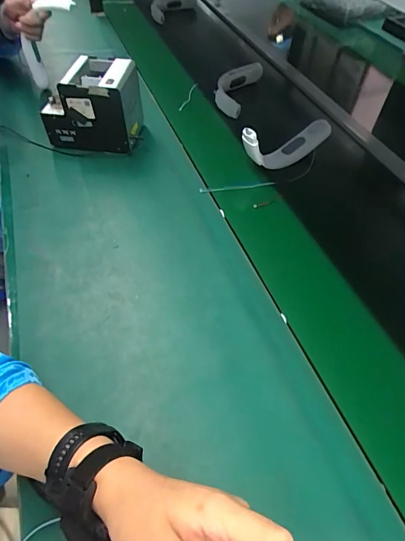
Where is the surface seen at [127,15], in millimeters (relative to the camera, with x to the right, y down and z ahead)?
(-276, -939, 1330)

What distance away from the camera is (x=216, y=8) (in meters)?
1.35

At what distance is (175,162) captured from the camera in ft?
2.64

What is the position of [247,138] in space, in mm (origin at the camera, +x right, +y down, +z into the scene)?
(88, -260, 711)

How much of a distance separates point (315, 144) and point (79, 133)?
0.52 meters

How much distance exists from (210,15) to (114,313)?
1381 millimetres

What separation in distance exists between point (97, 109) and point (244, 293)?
478mm

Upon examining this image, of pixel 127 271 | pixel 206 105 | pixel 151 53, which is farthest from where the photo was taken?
pixel 151 53

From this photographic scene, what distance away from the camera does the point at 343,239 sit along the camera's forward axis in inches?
51.69

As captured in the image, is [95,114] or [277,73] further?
[277,73]

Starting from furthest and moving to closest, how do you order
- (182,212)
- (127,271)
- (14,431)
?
(182,212) → (127,271) → (14,431)

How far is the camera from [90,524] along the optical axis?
29.8 centimetres

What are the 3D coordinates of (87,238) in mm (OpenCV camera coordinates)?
(-211, -59, 659)

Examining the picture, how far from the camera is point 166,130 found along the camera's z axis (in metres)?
0.86

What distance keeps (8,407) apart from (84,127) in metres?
0.59

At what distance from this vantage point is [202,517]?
0.23m

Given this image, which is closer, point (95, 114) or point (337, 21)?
point (95, 114)

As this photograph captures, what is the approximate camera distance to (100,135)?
77.0cm

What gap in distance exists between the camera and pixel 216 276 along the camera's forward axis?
0.59 metres

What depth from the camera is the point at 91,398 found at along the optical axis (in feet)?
1.54

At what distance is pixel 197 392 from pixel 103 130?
56.8cm

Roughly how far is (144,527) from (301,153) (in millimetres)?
776

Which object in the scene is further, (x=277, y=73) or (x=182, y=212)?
(x=277, y=73)
